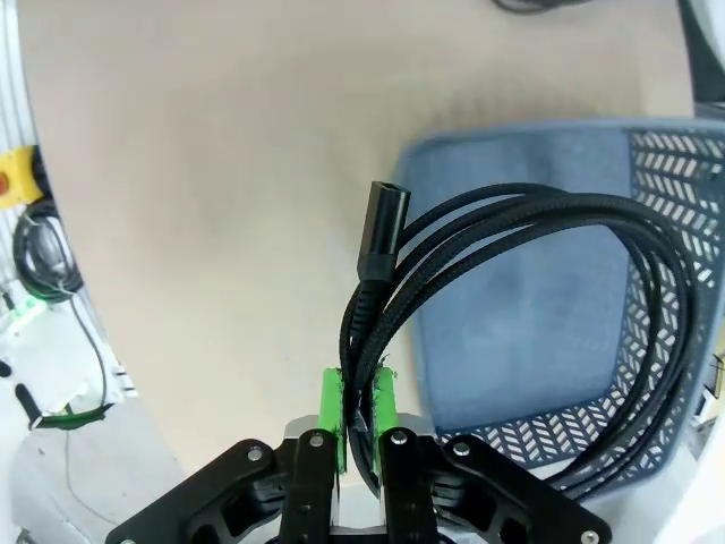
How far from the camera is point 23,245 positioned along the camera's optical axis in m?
0.43

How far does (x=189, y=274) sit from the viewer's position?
328 mm

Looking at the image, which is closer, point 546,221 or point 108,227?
point 546,221

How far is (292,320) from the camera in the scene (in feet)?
1.13

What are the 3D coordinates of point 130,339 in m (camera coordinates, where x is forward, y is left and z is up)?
(0.354, 0.229, -0.057)

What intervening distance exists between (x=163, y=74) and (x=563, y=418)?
473 mm

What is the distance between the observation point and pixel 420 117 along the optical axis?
0.917 feet

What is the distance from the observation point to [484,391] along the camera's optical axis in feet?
1.21

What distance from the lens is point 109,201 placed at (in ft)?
0.99

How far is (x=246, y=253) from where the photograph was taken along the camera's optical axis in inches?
12.62

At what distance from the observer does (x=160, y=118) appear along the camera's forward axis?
0.28 meters

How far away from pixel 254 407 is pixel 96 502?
2326mm

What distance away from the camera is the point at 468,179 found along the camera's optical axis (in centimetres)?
29.4

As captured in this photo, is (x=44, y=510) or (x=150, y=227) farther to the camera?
(x=44, y=510)

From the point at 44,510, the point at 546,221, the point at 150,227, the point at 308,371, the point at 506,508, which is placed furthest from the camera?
the point at 44,510

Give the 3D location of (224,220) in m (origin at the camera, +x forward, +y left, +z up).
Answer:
(0.310, 0.111, 0.047)

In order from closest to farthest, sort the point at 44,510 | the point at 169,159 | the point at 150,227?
the point at 169,159 < the point at 150,227 < the point at 44,510

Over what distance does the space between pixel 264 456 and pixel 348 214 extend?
0.768 ft

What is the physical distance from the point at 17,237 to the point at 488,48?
61.3 centimetres

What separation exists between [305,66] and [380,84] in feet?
0.18

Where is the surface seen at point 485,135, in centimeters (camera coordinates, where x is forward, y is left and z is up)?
(16.8, -5.3, 6.4)

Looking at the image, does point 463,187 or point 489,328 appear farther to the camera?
point 489,328

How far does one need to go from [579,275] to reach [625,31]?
8.57 inches
